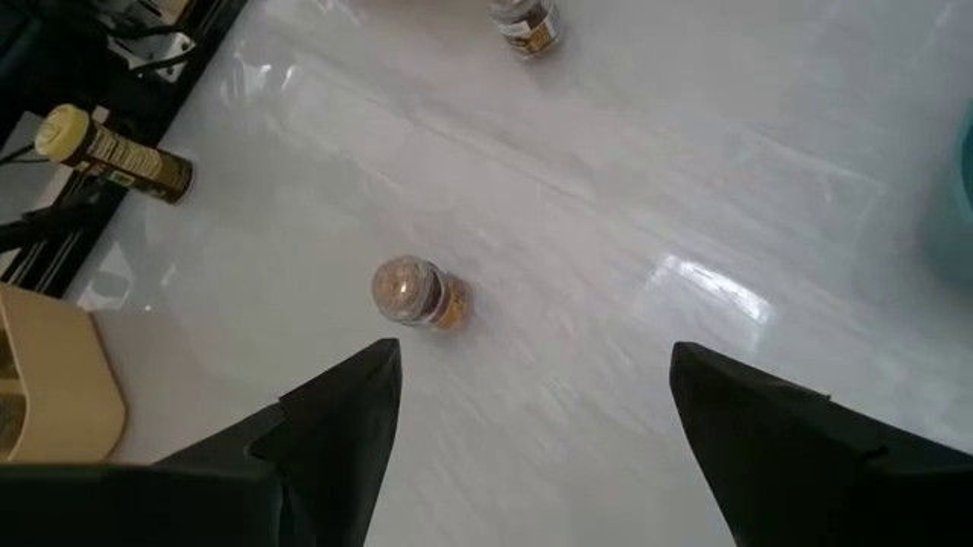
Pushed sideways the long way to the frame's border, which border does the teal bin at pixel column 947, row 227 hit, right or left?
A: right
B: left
B
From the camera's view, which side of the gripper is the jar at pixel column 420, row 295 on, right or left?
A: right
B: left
B
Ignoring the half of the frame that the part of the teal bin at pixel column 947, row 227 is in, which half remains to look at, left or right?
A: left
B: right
A
